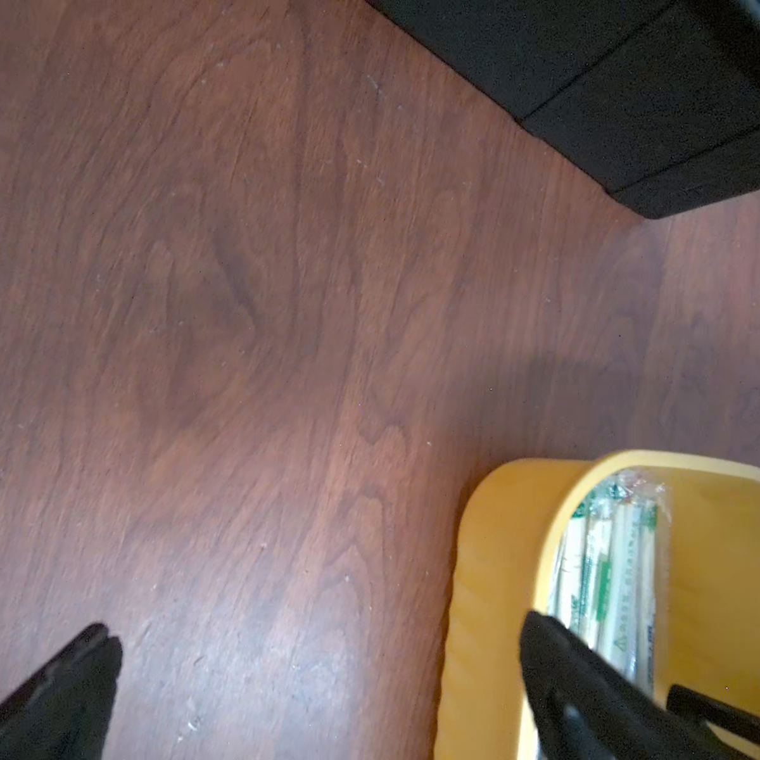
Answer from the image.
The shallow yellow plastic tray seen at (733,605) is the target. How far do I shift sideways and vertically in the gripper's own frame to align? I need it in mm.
right by 208 mm, then down by 103 mm

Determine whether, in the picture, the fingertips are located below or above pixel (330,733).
above

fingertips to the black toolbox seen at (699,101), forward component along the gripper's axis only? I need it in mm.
141 mm

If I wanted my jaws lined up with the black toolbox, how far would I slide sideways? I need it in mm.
right by 152 mm

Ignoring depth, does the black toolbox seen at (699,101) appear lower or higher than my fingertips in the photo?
higher

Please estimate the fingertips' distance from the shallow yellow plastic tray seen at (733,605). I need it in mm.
247 mm

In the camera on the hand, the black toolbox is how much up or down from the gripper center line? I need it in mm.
up by 107 mm

